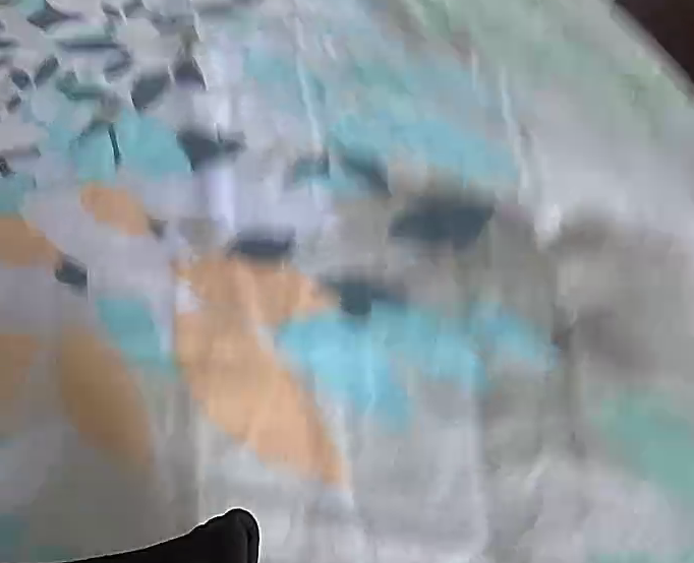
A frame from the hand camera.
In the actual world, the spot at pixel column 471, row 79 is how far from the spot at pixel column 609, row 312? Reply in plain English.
roughly 13.0 centimetres
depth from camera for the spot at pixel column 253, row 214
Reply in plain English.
Around 18.5 centimetres.
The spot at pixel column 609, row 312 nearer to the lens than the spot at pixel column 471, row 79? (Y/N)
Y
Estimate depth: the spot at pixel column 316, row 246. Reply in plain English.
Approximately 18.3 centimetres.
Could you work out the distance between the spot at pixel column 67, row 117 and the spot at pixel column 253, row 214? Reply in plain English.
roughly 7.7 centimetres
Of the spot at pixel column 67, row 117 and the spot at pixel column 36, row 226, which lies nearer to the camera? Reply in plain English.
Should be the spot at pixel column 36, row 226.
